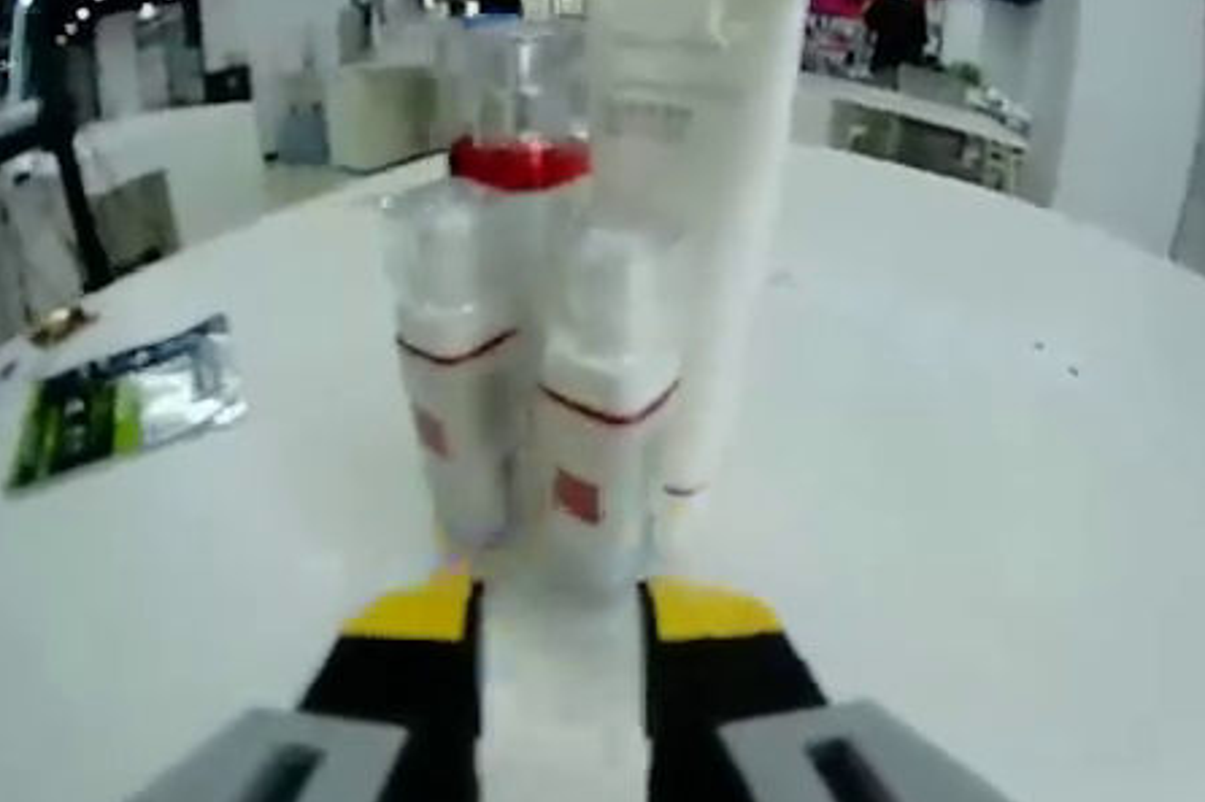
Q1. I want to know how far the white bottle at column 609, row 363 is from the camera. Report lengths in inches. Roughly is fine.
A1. around 5 in

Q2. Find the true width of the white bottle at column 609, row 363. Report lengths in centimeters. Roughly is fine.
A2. around 3 cm

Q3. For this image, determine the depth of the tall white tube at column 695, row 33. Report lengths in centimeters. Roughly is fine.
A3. around 11 cm

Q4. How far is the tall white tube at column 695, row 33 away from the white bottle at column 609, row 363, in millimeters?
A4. around 76 mm

